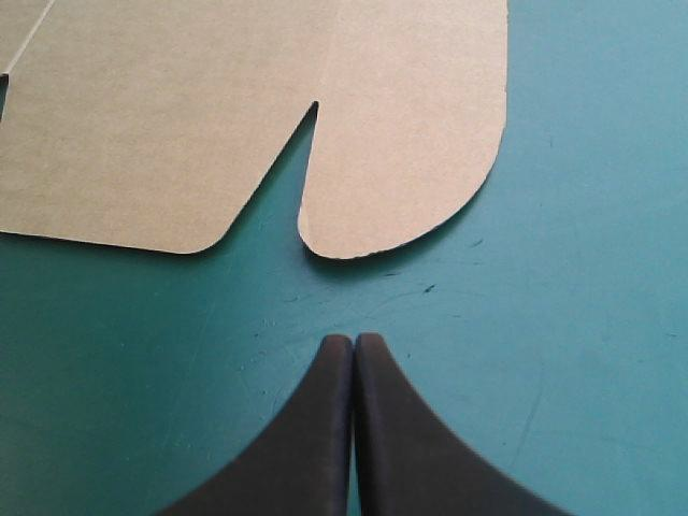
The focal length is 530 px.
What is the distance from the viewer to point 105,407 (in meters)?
0.217

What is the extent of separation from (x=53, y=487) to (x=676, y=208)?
28.9 cm

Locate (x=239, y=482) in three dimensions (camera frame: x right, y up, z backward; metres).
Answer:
(-0.013, -0.031, -0.066)

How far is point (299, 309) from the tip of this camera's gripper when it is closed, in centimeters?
10.9

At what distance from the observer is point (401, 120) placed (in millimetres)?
268

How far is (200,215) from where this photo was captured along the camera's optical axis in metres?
0.252

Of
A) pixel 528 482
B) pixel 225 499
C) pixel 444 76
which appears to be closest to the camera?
pixel 225 499

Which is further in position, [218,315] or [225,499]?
[218,315]

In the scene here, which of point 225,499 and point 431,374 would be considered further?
point 431,374

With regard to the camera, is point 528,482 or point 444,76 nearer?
point 528,482

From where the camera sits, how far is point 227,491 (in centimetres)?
6.3

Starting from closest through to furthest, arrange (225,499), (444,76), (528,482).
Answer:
(225,499) < (528,482) < (444,76)

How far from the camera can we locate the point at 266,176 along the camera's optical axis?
26.0 centimetres

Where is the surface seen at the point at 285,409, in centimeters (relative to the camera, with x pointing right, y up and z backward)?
(-0.9, -2.8, -8.6)

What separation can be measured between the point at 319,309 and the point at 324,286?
0.010m

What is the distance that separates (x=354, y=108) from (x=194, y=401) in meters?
0.158

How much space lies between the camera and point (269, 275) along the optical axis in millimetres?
237

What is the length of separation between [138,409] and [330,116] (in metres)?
0.160

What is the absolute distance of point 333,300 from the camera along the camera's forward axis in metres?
0.230

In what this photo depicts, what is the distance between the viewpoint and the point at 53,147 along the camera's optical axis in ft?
0.888

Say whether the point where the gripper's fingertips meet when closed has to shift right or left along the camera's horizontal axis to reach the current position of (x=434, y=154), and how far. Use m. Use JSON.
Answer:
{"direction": "right", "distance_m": 0.043}

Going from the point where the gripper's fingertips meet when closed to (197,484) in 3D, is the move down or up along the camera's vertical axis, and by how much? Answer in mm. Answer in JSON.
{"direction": "down", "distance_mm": 62}

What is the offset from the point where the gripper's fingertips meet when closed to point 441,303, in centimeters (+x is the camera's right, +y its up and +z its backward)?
(4.1, 0.2, -10.4)

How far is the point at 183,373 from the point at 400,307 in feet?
0.309

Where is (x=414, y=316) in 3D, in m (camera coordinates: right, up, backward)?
(0.030, -0.035, -0.224)

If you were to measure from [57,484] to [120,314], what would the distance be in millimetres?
68

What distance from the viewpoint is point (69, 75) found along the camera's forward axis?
0.957 feet
